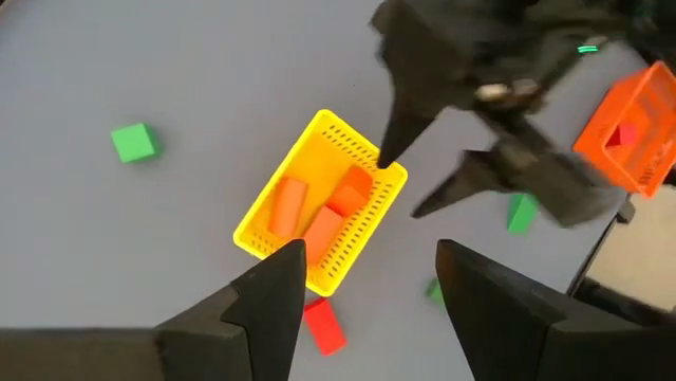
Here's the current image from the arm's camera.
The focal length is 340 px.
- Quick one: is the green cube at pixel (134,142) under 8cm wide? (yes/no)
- Yes.
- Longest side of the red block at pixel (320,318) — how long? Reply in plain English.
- My estimate is 6.4cm.
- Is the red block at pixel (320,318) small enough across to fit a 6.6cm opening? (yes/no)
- Yes.
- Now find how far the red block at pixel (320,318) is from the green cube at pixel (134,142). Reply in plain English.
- About 26.4cm.
